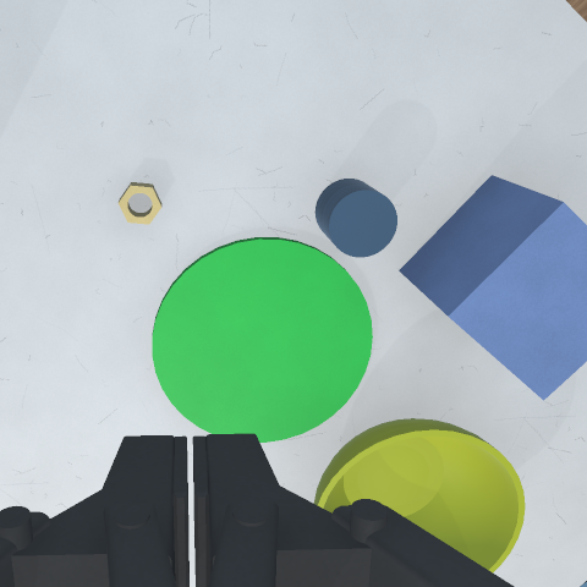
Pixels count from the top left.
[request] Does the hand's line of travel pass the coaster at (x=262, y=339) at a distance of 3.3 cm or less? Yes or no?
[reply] No.
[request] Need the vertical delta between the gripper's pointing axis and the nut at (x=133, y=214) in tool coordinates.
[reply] In the end effector frame, the vertical misalignment between the approach axis and the nut at (x=133, y=214) is 0.5 cm up.
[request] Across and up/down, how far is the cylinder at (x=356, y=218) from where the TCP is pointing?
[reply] Relative to where the gripper currently aims, the cylinder at (x=356, y=218) lies 6.9 cm right and 0.6 cm up.
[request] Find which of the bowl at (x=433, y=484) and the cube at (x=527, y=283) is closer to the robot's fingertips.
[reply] Of the two candidates, the bowl at (x=433, y=484) and the cube at (x=527, y=283), the one nearest the TCP is the cube.
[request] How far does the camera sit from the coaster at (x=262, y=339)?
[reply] The z-distance from the camera to the coaster at (x=262, y=339) is 31.8 cm.
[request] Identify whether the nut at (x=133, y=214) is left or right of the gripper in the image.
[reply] To bring the tool in line with the nut at (x=133, y=214), nudge it left.
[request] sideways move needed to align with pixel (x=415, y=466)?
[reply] To line the gripper up with pixel (x=415, y=466), it needs to move 11.5 cm right.
